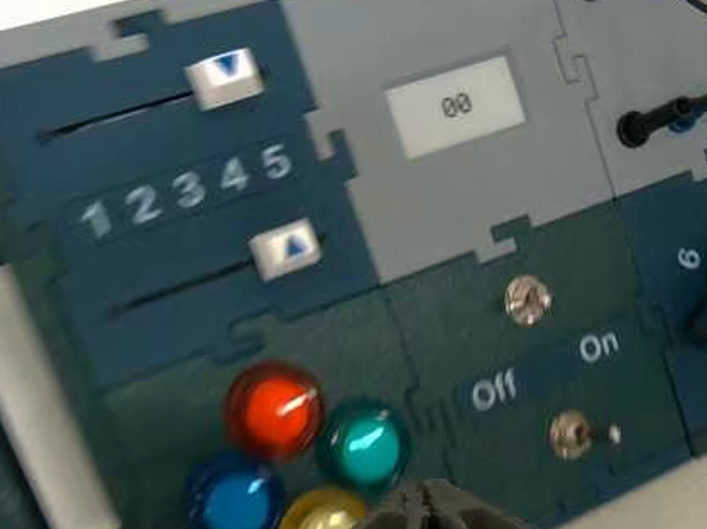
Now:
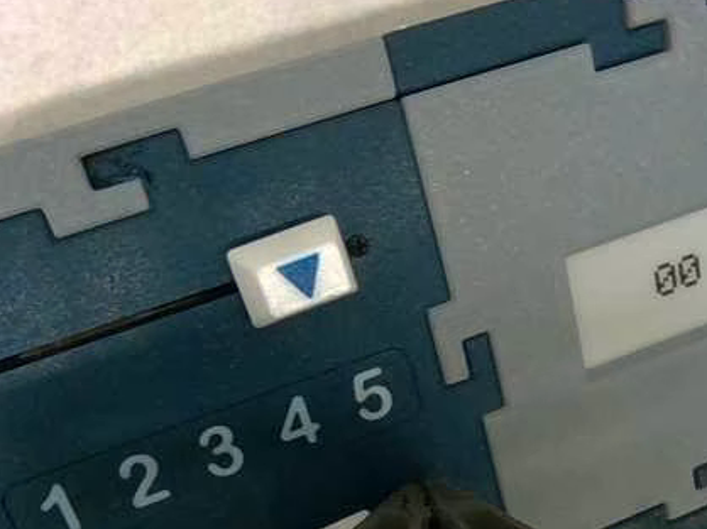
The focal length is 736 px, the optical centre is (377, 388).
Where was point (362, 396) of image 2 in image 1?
[269, 163]
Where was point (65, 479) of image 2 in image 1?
[99, 199]
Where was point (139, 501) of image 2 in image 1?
[141, 217]
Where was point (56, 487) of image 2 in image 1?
[94, 204]
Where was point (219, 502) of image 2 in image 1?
[189, 221]
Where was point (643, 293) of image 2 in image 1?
[436, 114]
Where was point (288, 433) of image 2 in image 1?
[226, 182]
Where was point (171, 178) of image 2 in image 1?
[158, 34]
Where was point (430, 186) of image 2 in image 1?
[299, 44]
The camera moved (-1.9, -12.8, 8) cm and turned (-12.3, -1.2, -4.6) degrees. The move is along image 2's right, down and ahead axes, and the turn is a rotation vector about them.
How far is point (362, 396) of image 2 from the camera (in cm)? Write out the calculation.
Same point in image 1: (269, 163)
Lens distortion: small
With the camera's turn undone = (269, 163) rotated by (12.3, 1.2, 4.6) degrees = (302, -32)
Shift in y = -32 - 396 = -428 px
Pixels from centre = -32 - 388 = -420 px
Depth = (focal length × move down - pixels from centre × move ahead) / shift = (736 × (-12.8) - (-420) × 8) / (-428) = (-9420.8 - (-3360)) / (-428) = -6060.8 / (-428) = 14.2 cm
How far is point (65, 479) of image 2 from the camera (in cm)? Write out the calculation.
Same point in image 1: (99, 199)
Lens distortion: small
With the camera's turn undone = (99, 199) rotated by (12.3, 1.2, 4.6) degrees = (117, -4)
Shift in y = -4 - 479 = -483 px
Pixels from centre = -4 - 388 = -392 px
Depth = (focal length × move down - pixels from centre × move ahead) / shift = (736 × (-12.8) - (-392) × 8) / (-483) = (-9420.8 - (-3136)) / (-483) = -6284.8 / (-483) = 13.0 cm
